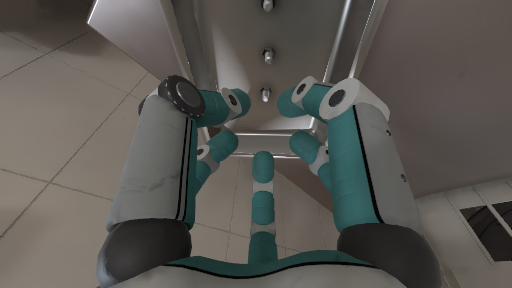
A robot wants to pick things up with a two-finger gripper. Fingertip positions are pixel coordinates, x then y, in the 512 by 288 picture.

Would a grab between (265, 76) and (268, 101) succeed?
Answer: Yes

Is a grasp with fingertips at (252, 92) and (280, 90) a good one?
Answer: Yes

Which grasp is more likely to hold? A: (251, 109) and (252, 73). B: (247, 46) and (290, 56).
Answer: B

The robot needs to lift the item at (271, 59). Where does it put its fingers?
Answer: [[268, 66], [270, 35]]

